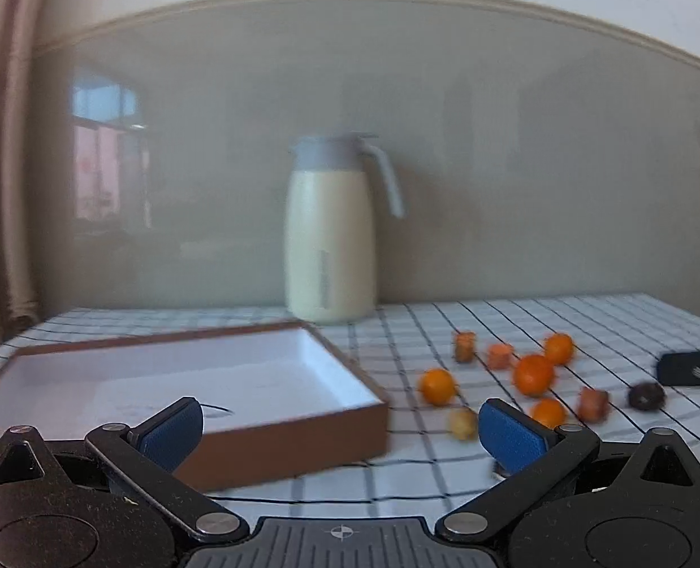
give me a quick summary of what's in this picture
A gripper faces a table with a checked cloth, holding a shallow open box on the left, a cream jug with a grey top at the back, and various small round fruit-like items on the right.
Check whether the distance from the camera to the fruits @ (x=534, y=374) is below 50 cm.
Yes.
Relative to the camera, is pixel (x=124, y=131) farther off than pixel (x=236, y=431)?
Yes.
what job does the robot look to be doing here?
Probably sorting small items into a box
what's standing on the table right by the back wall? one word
Jug
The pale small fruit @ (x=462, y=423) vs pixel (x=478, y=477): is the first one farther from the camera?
Yes.
